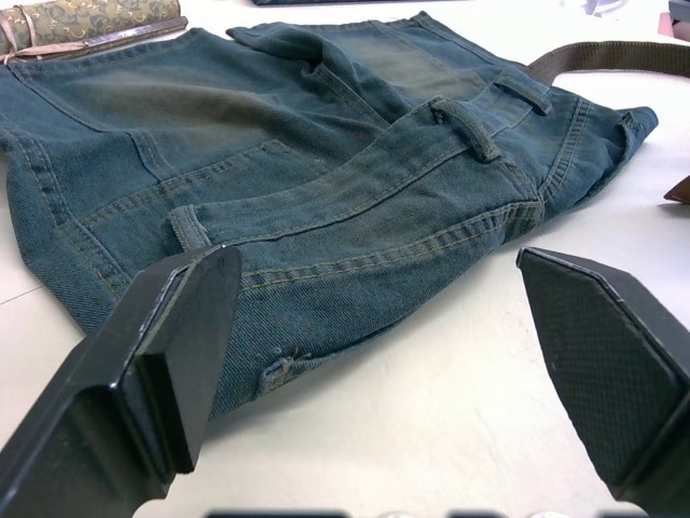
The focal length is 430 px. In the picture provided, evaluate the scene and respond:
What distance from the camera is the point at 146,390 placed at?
0.060m

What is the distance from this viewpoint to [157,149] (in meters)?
0.278

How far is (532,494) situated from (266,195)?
0.631 ft

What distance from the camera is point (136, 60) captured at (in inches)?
15.17

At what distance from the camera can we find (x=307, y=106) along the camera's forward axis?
1.092 feet

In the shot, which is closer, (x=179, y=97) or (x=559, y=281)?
(x=559, y=281)

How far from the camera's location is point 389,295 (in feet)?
0.648

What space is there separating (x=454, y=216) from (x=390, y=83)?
198 mm

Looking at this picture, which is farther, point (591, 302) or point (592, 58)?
point (592, 58)

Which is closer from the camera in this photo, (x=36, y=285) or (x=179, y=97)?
(x=36, y=285)

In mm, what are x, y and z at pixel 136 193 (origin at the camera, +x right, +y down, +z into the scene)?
(-116, -36, 241)

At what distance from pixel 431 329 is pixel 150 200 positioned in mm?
168

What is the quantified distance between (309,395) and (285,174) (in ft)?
0.502

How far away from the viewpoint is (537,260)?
92mm

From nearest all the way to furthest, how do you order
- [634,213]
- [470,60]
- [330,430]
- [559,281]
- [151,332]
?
[151,332]
[559,281]
[330,430]
[634,213]
[470,60]

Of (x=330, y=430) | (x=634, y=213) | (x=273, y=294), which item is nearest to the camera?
(x=330, y=430)

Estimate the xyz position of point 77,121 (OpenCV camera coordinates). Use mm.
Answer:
(-188, -97, 300)

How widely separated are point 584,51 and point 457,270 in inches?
17.23

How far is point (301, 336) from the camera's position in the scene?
176 mm

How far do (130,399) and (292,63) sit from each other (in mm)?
382

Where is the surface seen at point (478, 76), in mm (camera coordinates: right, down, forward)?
(134, -176, 409)

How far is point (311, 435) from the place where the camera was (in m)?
0.152

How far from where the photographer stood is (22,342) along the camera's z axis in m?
0.175
